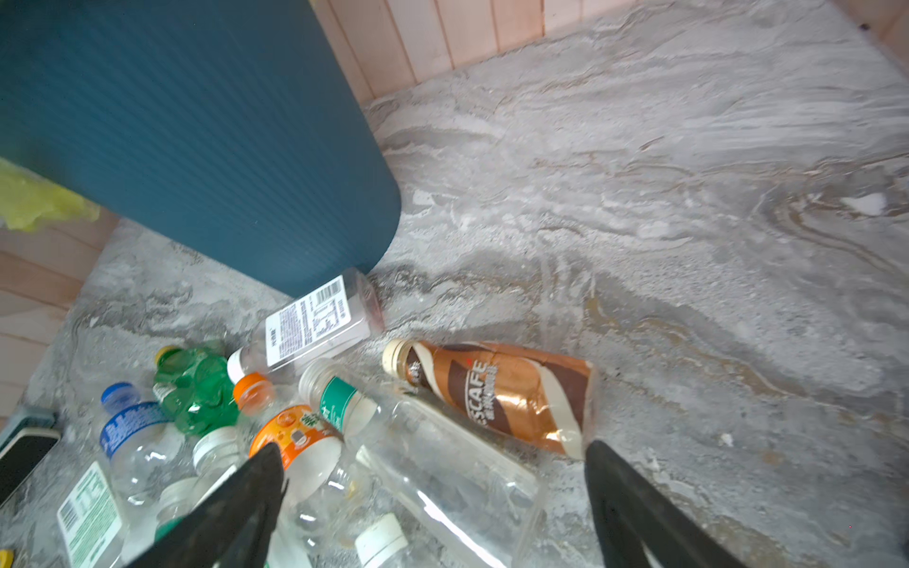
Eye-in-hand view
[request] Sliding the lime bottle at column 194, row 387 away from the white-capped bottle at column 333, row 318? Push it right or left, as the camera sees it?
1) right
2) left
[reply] 2
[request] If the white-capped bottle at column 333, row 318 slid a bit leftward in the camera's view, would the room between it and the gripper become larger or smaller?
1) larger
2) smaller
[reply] 1
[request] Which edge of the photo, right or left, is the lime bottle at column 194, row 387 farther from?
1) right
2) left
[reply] 1
